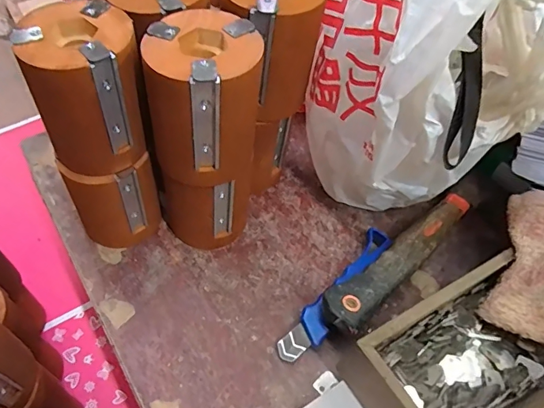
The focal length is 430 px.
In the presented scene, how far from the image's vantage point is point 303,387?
350mm

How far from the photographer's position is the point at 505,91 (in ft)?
1.026

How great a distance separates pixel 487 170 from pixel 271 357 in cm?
30.8

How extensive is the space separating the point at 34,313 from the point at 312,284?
401mm

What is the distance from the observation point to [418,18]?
0.272 m

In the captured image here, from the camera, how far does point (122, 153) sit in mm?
324

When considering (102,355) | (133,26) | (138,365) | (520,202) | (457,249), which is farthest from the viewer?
(102,355)

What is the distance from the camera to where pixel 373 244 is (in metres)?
0.425

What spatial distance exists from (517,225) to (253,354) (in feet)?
0.784

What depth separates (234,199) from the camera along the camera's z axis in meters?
0.373

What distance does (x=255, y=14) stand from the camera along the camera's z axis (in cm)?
31.0

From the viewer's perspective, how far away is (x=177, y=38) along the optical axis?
0.282m

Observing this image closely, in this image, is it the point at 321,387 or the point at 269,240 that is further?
the point at 269,240

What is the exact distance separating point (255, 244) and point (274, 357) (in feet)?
0.368

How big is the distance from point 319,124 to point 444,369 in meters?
0.226

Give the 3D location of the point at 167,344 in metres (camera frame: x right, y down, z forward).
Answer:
(-0.089, 0.121, 0.355)

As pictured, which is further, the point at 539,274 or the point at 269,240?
the point at 269,240

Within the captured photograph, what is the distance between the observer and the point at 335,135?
391 millimetres

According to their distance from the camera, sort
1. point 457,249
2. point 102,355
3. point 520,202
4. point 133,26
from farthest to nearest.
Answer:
point 102,355 → point 457,249 → point 520,202 → point 133,26

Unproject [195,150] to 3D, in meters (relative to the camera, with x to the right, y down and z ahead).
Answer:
(-0.056, -0.038, 0.305)

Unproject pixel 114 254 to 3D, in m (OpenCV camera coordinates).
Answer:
(-0.154, 0.049, 0.401)

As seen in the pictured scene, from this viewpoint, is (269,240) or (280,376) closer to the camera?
(280,376)

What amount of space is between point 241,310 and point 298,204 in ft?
0.442
